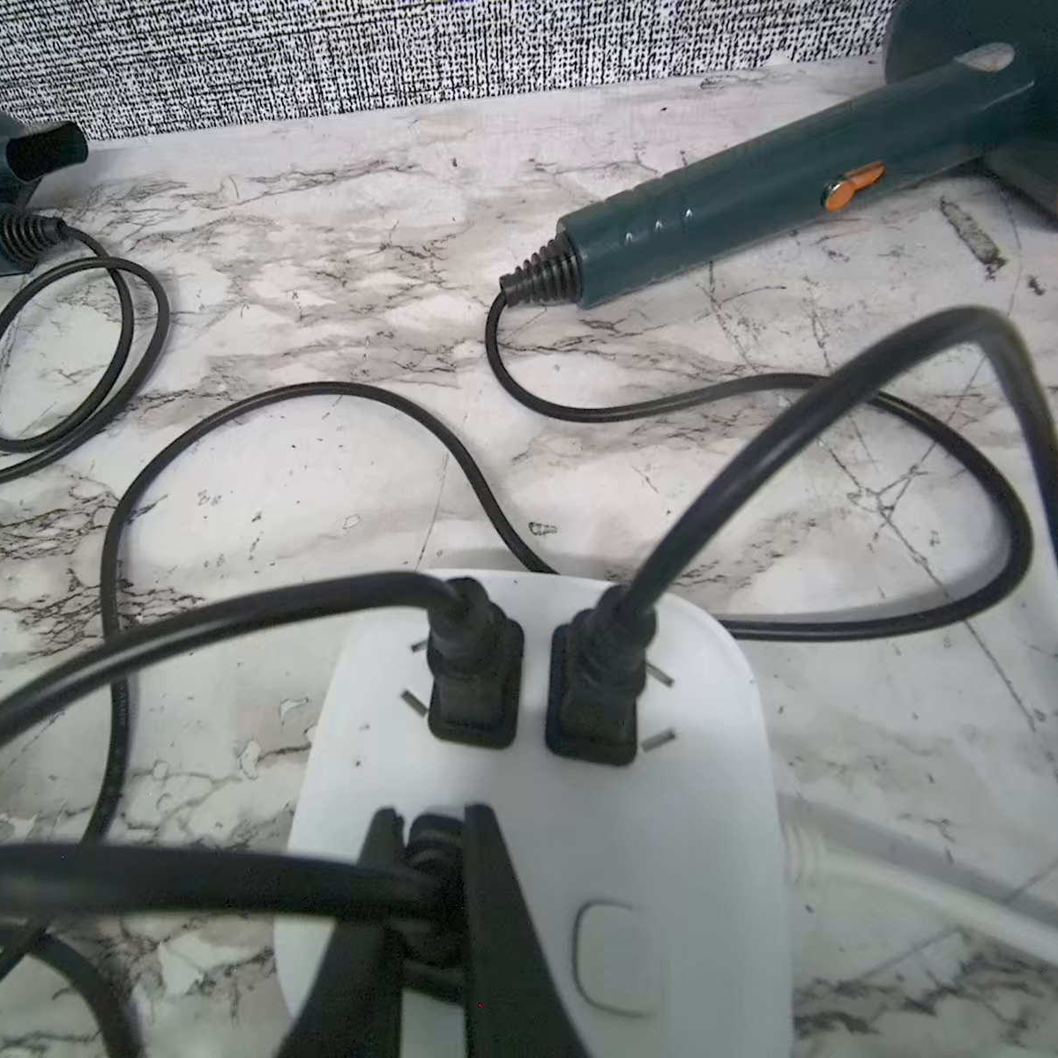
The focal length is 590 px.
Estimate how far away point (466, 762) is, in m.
0.107
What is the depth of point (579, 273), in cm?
20.0
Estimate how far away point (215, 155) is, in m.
0.318
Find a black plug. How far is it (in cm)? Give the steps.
Location: (589, 721)
Edges: (585, 760), (611, 587)
Size in pixels = √((611 - 585)² + (760 - 587)²) = 175 px
Physical size ≈ 3.0 cm
Distance = focal length × physical size / size in pixels = 590 × 3.0 / 175 = 10.1 cm
